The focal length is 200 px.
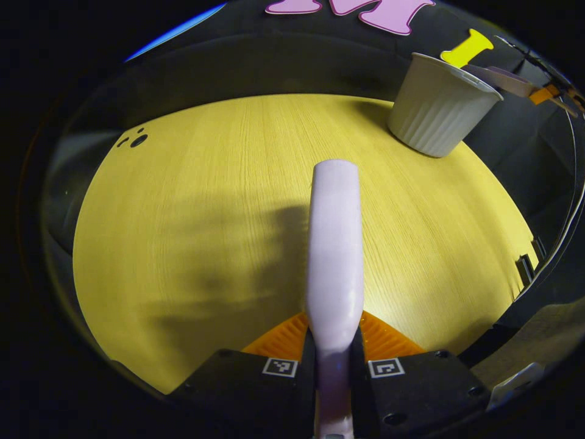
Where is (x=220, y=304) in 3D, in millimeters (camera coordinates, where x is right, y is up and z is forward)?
(-75, -93, 169)

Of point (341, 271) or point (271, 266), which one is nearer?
point (341, 271)

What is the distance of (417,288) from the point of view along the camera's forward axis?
179 mm

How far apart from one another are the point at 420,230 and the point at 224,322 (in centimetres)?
26.3

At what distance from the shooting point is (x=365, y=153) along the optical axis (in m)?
0.276

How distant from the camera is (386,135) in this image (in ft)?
1.004

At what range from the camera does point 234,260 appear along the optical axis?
192 mm

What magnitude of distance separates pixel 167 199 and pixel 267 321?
20.5cm

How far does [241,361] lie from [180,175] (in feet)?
0.845

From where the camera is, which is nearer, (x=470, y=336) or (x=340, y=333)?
(x=340, y=333)

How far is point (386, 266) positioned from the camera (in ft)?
0.637

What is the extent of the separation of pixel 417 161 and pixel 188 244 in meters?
0.374

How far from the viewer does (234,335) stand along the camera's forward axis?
6.06 inches

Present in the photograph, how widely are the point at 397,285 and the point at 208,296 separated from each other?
20.2 centimetres

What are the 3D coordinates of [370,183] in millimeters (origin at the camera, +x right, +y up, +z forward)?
(105, 57, 248)

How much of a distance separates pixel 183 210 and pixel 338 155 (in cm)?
22.8

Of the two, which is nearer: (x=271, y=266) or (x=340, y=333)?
(x=340, y=333)

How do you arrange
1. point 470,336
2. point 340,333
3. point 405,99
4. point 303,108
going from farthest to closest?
point 303,108 > point 405,99 > point 470,336 > point 340,333

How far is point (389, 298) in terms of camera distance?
175 mm

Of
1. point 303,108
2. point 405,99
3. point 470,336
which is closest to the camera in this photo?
point 470,336

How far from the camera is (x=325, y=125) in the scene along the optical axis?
0.994 ft

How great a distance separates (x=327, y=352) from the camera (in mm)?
82

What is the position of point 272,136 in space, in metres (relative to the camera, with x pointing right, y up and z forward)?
(-0.036, 0.146, 0.279)
